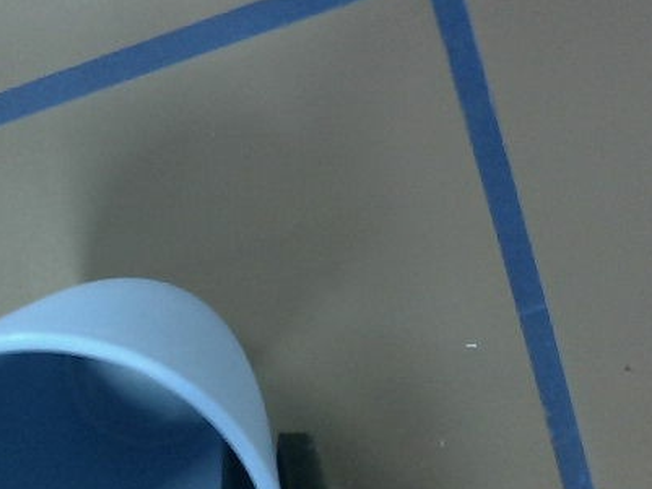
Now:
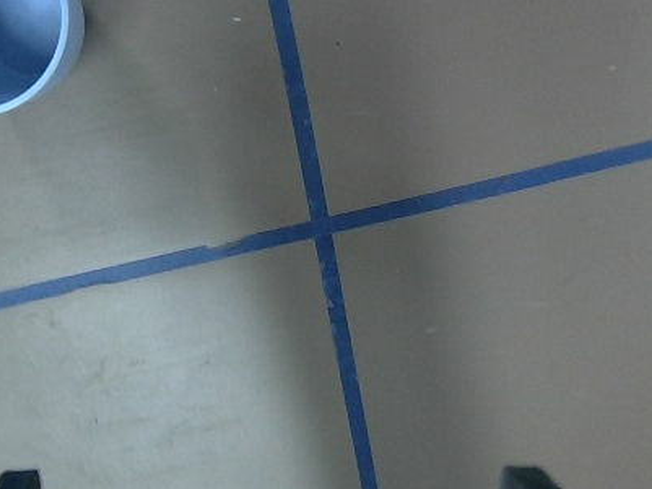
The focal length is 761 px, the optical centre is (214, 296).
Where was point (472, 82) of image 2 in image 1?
out of view
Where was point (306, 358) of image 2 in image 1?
out of view
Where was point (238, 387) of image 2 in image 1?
out of view
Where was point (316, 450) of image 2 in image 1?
out of view
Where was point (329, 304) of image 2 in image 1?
out of view
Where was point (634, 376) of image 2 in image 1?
out of view
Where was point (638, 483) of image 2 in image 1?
out of view
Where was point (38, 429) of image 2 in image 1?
out of view
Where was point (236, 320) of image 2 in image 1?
out of view
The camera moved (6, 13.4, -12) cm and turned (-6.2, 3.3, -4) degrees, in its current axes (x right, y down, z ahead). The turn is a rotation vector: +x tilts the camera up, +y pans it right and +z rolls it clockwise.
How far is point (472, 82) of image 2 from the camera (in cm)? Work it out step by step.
Match in image 1: out of view, so can't triangulate
Depth: about 38.7 cm
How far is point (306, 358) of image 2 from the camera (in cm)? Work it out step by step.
Match in image 1: out of view, so can't triangulate
Depth: about 43.3 cm
